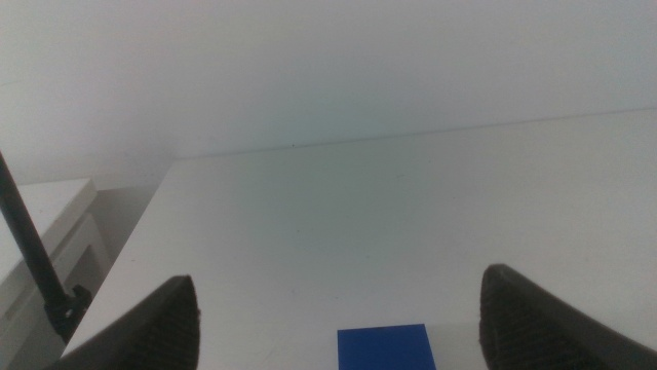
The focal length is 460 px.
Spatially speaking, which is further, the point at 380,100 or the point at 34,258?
the point at 380,100

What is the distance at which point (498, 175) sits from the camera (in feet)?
1.683

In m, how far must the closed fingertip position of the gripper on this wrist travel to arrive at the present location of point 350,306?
0.251

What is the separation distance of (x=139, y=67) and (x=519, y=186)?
0.464m

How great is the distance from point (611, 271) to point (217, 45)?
46.9cm

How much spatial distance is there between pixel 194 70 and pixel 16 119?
247mm

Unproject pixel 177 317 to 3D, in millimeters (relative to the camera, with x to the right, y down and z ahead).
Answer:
(-34, 29, 104)

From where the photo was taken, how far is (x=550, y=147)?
1.837 ft

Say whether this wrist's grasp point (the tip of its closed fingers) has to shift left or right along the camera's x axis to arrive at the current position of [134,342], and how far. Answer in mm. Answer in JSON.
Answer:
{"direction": "left", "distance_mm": 40}

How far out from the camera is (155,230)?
49.1 cm

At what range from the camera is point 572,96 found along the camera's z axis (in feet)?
1.959

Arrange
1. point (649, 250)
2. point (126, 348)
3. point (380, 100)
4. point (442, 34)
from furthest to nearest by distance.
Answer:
point (380, 100)
point (442, 34)
point (649, 250)
point (126, 348)

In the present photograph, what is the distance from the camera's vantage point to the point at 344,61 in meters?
0.573

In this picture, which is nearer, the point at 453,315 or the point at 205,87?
the point at 453,315

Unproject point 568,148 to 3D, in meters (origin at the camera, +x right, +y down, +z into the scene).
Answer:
(0.284, -0.043, 0.552)

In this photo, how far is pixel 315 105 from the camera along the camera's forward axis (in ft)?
1.965

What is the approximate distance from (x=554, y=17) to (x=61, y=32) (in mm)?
583

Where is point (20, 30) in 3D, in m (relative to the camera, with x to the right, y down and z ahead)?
(-0.365, -0.184, 0.552)

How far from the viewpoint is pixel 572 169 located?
1.662 feet

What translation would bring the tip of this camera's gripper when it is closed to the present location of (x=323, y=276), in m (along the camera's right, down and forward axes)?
(-0.007, 0.047, 0.276)

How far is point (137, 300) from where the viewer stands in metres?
0.395

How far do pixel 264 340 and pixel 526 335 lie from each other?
0.897 ft

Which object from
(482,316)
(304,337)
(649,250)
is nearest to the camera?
(482,316)

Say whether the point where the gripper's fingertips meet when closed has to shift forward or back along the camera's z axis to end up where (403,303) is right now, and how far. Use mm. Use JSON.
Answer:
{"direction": "forward", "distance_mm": 238}

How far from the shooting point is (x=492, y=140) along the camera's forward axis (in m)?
0.593

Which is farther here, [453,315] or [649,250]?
[649,250]

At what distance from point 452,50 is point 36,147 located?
55.5 centimetres
